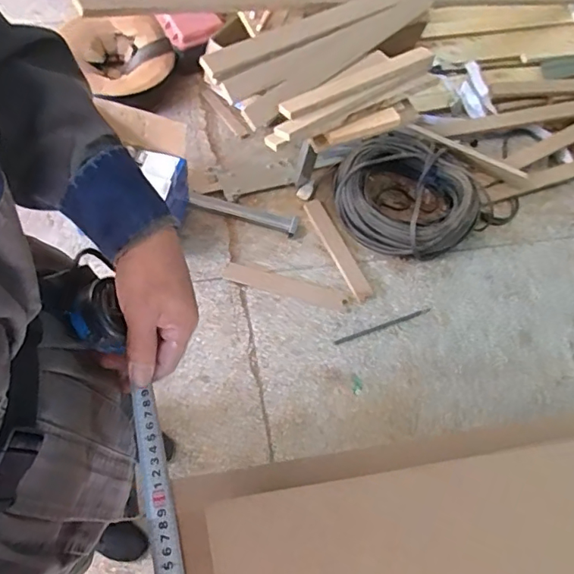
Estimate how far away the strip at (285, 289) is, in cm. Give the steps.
Opposite edges: (223, 269), (346, 304)
Real size ≈ 40.3 cm
Apparent size = sqrt((346 - 223)^2 + (304 - 269)^2) = 128 px
Focal length ≈ 500 px
Distance from the camera = focal length * real size / apparent size = 500 * 40.3 / 128 = 157.4 cm
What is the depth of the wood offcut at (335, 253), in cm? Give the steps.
Opposite edges: (307, 201), (366, 300)
Real size ≈ 37.7 cm
Apparent size = sqrt((366 - 307)^2 + (300 - 201)^2) = 115 px
Distance from the camera = focal length * real size / apparent size = 500 * 37.7 / 115 = 163.9 cm
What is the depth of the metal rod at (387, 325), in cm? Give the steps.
Opposite edges: (333, 344), (428, 310)
Real size ≈ 31.1 cm
Apparent size = sqrt((428 - 333)^2 + (344 - 310)^2) = 101 px
Distance from the camera = focal length * real size / apparent size = 500 * 31.1 / 101 = 154.0 cm
